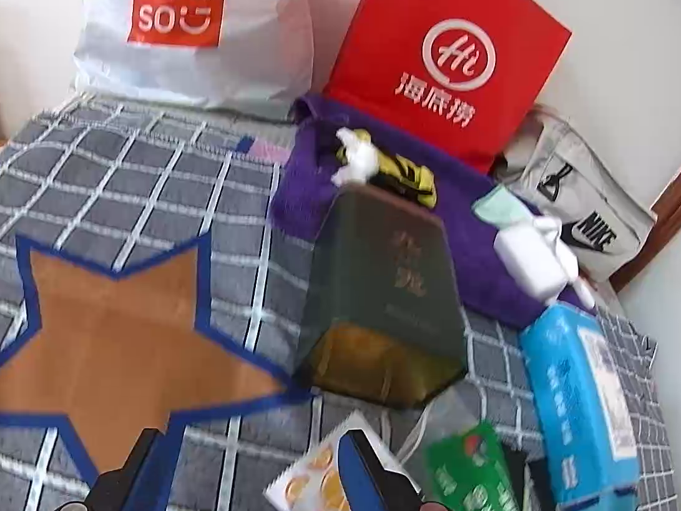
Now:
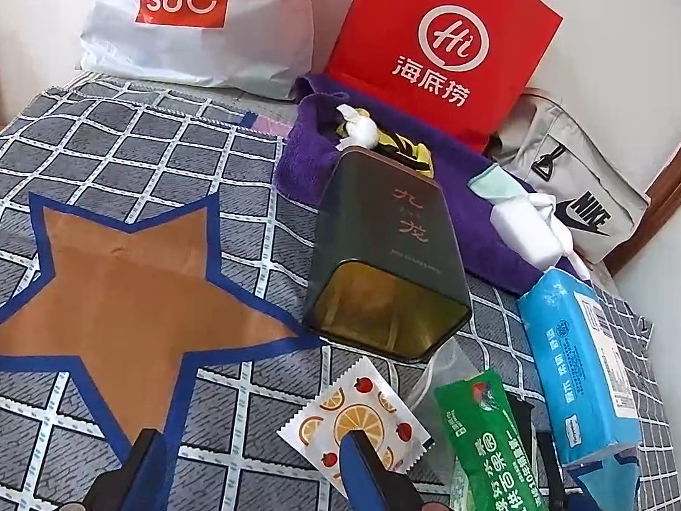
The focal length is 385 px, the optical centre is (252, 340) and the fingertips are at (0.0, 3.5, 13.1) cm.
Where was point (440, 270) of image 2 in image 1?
[437, 327]
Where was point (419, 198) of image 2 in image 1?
[418, 240]
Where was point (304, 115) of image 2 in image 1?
[302, 143]
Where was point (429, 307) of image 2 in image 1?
[425, 358]
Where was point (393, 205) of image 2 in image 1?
[390, 253]
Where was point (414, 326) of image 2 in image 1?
[409, 376]
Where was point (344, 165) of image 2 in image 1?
[340, 206]
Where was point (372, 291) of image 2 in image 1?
[367, 339]
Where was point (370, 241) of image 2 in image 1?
[364, 297]
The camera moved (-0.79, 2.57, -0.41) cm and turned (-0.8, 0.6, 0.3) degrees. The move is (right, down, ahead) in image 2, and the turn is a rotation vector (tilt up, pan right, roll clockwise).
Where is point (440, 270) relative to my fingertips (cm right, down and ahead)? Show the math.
Same point in image 1: (437, 327)
Lens distortion: too large to triangulate
Depth ≈ 17.9 cm
Right of the camera ≈ 9.7 cm
Down from the camera ≈ -3.6 cm
From the fingertips = (right, down, depth) − fingertips = (9.7, -3.6, 17.9) − (0.0, 3.5, 13.1) = (9.7, -7.1, 4.8) cm
Between the fingers? no
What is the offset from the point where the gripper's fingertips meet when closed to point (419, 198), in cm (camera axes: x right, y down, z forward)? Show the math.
Same point in image 1: (418, 240)
Lens distortion: too large to triangulate
Depth ≈ 21.2 cm
Right of the camera ≈ 10.3 cm
Down from the camera ≈ -8.8 cm
From the fingertips = (right, down, depth) − fingertips = (10.3, -8.8, 21.2) − (0.0, 3.5, 13.1) = (10.3, -12.3, 8.1) cm
Between the fingers? no
